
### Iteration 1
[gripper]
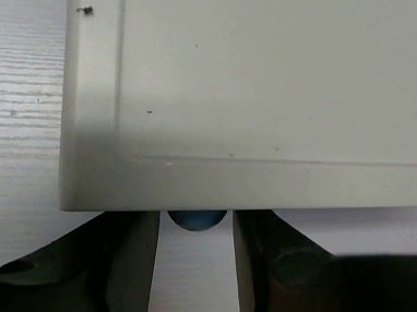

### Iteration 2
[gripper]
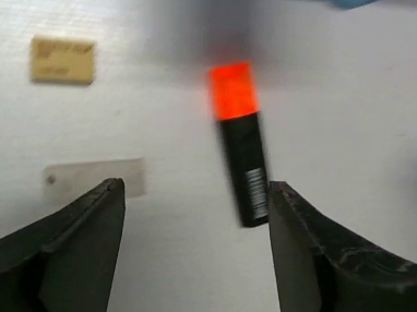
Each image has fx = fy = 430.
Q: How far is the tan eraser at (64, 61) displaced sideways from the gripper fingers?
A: left by 7.3 centimetres
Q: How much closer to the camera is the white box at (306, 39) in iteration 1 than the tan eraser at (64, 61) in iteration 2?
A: 13.6 centimetres
